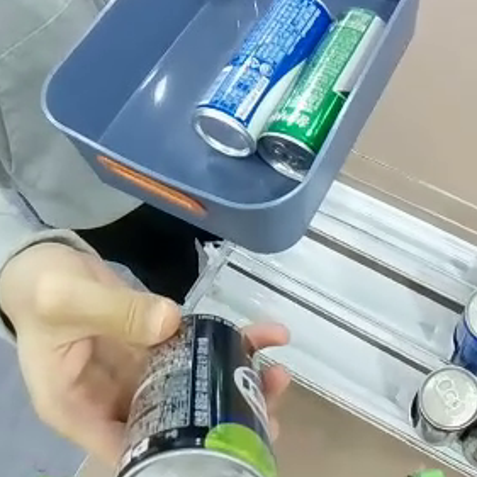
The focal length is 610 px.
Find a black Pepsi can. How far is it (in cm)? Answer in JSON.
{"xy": [196, 462], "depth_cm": 18.3}
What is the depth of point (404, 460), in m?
0.57
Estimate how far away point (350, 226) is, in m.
0.66
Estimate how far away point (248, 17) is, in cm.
48.0
